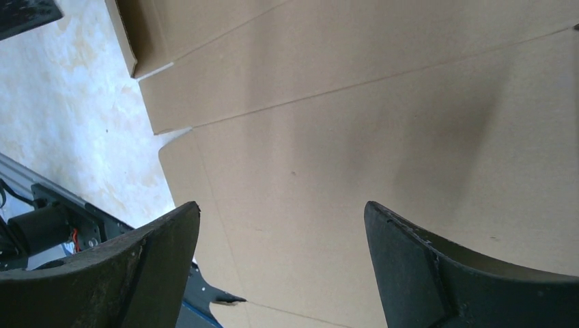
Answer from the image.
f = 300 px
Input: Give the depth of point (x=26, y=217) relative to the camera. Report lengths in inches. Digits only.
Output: 16.5
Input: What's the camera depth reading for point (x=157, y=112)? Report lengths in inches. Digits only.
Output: 11.4
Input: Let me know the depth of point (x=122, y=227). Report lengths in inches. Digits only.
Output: 15.5
